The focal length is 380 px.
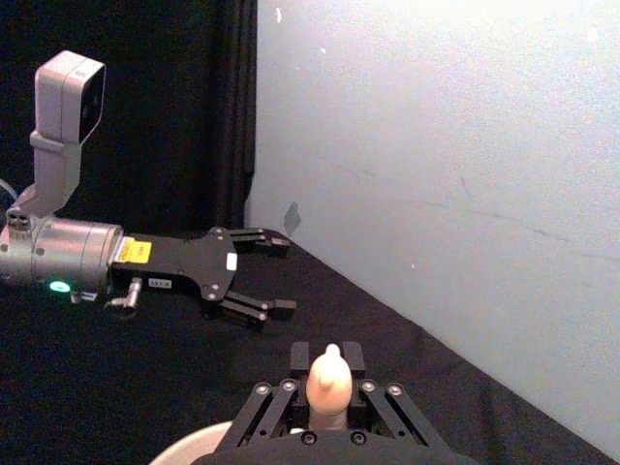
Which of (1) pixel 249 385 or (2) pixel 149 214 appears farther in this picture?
(2) pixel 149 214

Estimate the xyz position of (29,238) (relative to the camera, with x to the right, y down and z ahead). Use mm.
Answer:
(-202, 4, 274)

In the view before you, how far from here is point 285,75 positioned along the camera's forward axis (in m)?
0.793

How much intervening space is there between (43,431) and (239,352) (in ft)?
0.611

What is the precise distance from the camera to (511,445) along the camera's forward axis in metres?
0.338

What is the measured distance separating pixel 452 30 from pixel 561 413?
441 millimetres

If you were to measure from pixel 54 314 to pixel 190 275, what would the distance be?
0.856ft

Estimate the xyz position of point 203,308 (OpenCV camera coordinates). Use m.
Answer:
(-0.082, 0.060, 0.302)

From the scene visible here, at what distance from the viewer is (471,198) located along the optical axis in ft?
1.483

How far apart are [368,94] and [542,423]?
0.475 meters

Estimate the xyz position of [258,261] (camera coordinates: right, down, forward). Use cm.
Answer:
(-9.0, 5.1, 69.1)

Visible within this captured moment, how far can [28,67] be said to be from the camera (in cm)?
72.5

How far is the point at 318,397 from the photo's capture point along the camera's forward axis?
4.94 inches

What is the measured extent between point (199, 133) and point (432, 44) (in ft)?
1.995

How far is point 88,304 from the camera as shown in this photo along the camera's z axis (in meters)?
0.479

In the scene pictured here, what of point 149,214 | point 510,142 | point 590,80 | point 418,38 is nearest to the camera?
point 590,80

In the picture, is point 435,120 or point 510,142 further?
point 435,120

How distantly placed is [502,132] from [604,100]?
0.094 m

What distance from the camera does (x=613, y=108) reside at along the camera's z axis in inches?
12.96

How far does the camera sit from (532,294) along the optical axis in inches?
15.69

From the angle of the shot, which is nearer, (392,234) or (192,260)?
(192,260)

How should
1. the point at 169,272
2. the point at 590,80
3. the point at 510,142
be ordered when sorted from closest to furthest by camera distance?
the point at 169,272 → the point at 590,80 → the point at 510,142

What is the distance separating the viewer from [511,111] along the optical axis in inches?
15.90
